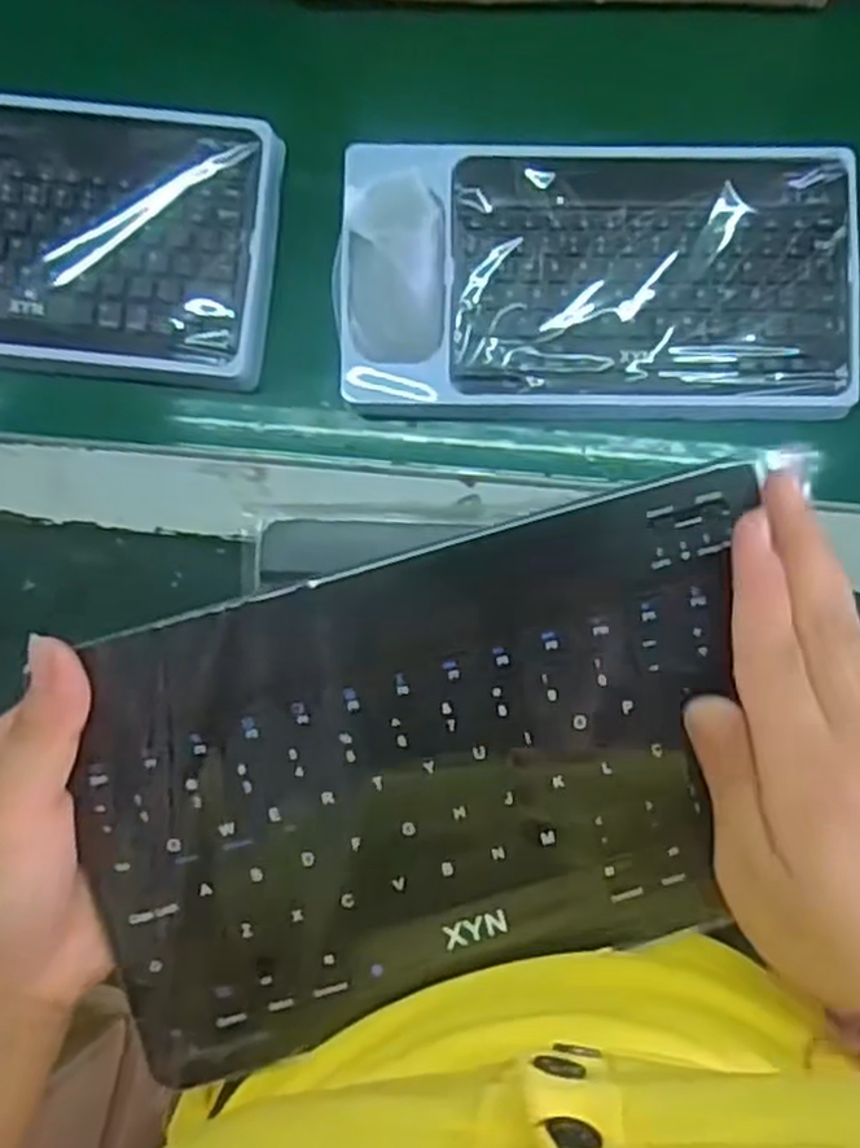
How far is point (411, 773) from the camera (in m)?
0.294
